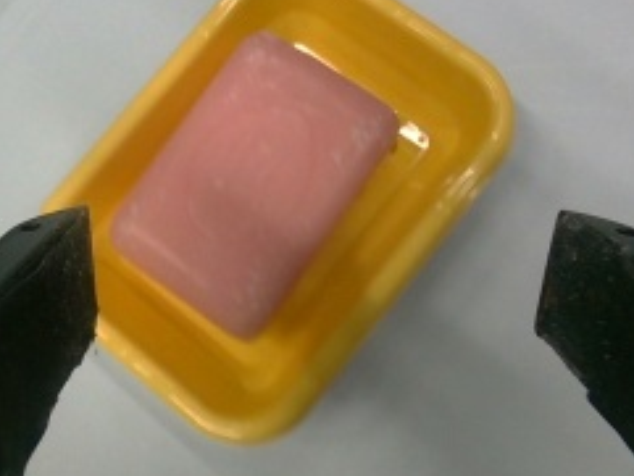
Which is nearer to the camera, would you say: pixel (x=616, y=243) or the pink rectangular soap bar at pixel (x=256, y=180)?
pixel (x=616, y=243)
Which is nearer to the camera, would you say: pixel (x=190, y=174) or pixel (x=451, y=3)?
pixel (x=190, y=174)
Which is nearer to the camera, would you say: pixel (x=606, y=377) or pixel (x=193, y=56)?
pixel (x=606, y=377)
